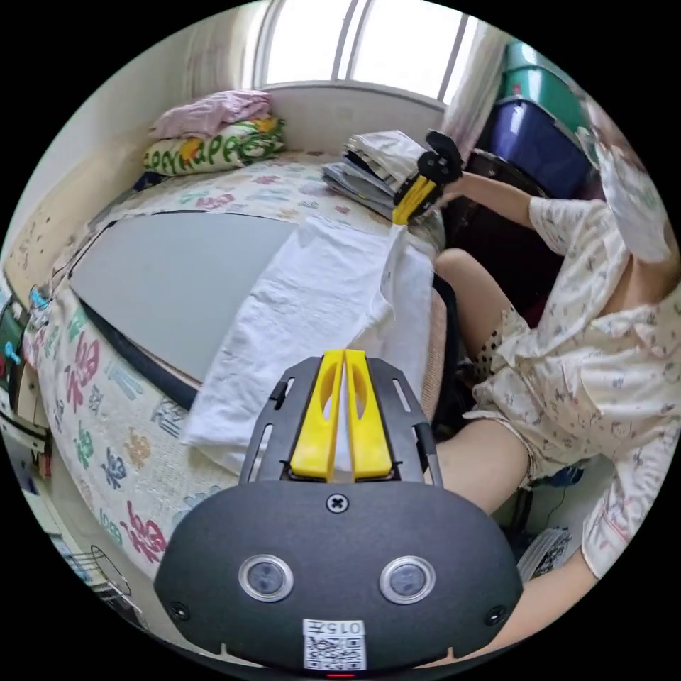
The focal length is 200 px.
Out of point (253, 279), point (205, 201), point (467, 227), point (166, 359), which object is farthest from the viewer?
point (467, 227)

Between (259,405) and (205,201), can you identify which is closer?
(259,405)

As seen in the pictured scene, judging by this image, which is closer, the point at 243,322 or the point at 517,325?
the point at 243,322

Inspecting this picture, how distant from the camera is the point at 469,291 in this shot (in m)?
0.563

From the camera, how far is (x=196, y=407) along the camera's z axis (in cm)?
31.0

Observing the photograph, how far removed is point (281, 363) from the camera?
37.0 centimetres

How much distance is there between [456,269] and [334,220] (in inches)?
18.18

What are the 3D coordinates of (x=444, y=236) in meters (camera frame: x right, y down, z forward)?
(0.507, -0.559, 0.835)

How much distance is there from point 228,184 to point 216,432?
1.227 m

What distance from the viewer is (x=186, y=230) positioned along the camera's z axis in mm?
509

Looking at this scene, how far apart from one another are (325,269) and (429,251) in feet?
1.412

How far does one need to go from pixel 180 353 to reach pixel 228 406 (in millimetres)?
170

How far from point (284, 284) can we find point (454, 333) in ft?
1.515

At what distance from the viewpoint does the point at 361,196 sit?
70.2 cm

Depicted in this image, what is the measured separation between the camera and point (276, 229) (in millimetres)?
537

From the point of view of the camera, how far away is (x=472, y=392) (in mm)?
678

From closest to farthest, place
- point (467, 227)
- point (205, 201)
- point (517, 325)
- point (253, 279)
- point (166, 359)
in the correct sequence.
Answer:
1. point (166, 359)
2. point (253, 279)
3. point (517, 325)
4. point (205, 201)
5. point (467, 227)

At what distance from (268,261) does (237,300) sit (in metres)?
0.141

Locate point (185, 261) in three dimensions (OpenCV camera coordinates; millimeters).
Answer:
(-470, -256, 446)

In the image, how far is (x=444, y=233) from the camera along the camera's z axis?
0.847 m

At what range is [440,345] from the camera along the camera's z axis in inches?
18.25

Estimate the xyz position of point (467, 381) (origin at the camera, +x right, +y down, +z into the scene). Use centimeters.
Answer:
(51.5, 13.9, 72.4)

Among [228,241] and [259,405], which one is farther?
[228,241]
